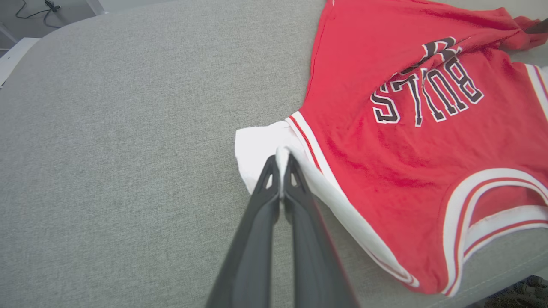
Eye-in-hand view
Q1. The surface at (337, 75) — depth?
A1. 22.8 cm

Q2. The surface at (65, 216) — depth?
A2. 16.2 cm

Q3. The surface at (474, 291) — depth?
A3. 15.4 cm

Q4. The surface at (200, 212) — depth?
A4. 16.7 cm

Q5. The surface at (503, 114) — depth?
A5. 21.2 cm

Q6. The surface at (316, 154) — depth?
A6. 18.5 cm

